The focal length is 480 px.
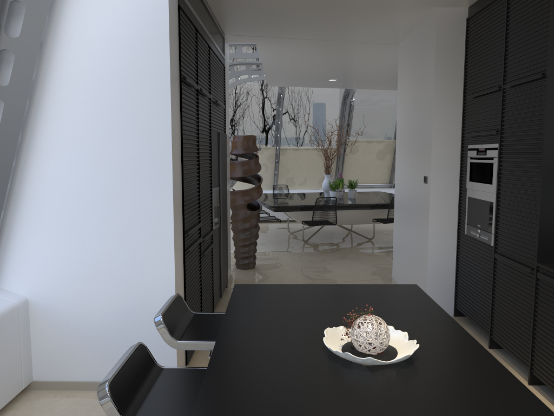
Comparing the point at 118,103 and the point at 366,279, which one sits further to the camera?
the point at 366,279

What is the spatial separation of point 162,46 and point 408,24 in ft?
9.85

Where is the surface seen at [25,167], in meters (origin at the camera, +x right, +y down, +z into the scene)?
(-1.61, -0.26, 3.07)

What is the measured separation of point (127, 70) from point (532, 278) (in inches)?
118

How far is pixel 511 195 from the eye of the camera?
3559mm

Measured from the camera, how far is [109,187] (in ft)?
10.1

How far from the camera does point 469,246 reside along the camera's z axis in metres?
4.34

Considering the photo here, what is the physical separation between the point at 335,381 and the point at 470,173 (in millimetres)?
3264

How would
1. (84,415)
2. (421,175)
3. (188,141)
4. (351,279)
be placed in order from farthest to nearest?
1. (351,279)
2. (421,175)
3. (188,141)
4. (84,415)

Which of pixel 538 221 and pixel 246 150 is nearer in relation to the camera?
pixel 538 221

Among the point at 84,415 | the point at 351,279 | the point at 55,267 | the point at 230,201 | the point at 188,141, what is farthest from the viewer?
the point at 230,201

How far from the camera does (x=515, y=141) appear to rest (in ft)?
11.5

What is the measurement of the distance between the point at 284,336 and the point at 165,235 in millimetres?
1454

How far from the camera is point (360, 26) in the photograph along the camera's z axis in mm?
5017

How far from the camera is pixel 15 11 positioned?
2.96 metres

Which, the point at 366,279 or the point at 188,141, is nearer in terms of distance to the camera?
the point at 188,141

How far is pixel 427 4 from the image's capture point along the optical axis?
4.28 m

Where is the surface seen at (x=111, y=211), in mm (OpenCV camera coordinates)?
(-1063, 23, 3086)

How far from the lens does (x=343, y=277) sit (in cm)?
619

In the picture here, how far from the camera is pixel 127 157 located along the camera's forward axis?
9.99ft

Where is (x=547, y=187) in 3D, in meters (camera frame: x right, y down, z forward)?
(1.77, -0.13, 3.13)

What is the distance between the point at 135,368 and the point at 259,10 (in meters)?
3.67

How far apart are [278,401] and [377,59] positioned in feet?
20.3
